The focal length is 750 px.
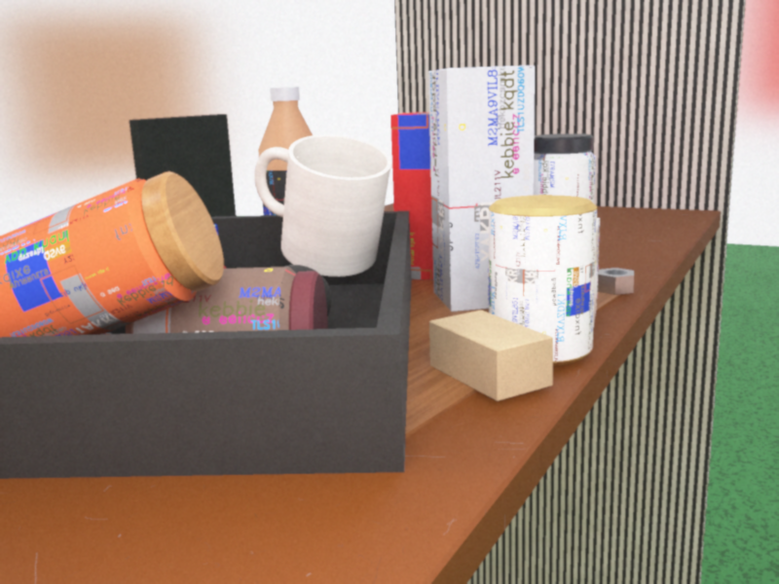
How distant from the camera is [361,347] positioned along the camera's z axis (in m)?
0.37

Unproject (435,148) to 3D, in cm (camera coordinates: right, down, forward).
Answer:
(4.1, -12.7, 66.8)

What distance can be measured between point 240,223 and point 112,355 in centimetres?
38.9

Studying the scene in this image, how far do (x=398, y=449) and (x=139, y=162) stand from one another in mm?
3349

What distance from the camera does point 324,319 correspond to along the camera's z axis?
0.51 m

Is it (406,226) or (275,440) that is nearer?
(275,440)

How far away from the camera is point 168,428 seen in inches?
15.31

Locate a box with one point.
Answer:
[492, 353]

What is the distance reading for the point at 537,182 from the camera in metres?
0.69

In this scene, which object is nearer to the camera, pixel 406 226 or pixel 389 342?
pixel 389 342

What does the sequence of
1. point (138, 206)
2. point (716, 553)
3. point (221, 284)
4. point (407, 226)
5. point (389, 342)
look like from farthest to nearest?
point (716, 553) > point (407, 226) > point (221, 284) > point (138, 206) > point (389, 342)

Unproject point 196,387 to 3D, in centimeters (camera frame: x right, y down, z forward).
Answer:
(-9.8, 4.9, 38.3)

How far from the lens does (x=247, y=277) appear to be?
474 millimetres

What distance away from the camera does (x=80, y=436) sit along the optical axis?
0.39 m

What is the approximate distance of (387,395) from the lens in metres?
0.38

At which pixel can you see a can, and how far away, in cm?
[545, 268], 50.1 cm

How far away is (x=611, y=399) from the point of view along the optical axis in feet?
4.23

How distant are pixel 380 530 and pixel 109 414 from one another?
155 mm

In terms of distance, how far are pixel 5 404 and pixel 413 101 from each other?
41.49 inches
